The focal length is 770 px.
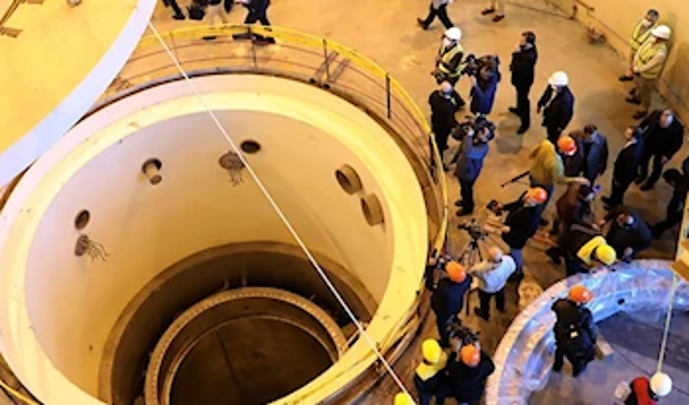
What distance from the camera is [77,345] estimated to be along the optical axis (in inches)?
482

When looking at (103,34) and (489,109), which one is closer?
(103,34)

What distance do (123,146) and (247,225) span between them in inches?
146

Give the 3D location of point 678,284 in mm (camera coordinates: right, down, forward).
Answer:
(3475, 850, 8603)

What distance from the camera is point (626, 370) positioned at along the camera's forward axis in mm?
8713

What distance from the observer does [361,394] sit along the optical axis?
8520 mm

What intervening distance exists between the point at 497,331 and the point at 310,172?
456 cm

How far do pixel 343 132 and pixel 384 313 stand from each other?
2942 mm

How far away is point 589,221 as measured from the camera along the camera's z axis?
8856 mm

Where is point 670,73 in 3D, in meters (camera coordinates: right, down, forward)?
(4.51, -1.81, 11.30)

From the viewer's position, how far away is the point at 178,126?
11853mm

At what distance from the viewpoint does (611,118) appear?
435 inches

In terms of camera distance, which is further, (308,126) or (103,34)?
(308,126)

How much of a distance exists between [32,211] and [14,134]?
528cm

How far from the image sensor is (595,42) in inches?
479

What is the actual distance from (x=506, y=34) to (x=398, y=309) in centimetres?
533

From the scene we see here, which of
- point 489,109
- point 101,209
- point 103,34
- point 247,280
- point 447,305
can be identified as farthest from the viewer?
point 247,280

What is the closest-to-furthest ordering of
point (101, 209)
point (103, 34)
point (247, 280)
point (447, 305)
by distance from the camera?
point (103, 34)
point (447, 305)
point (101, 209)
point (247, 280)

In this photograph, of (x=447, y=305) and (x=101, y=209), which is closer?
(x=447, y=305)

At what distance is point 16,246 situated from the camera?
10.4 m

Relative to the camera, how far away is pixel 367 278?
13.4m

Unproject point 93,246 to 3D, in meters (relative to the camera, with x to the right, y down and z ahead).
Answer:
(-4.14, 0.74, 12.36)

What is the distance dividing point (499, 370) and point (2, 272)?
6575 millimetres
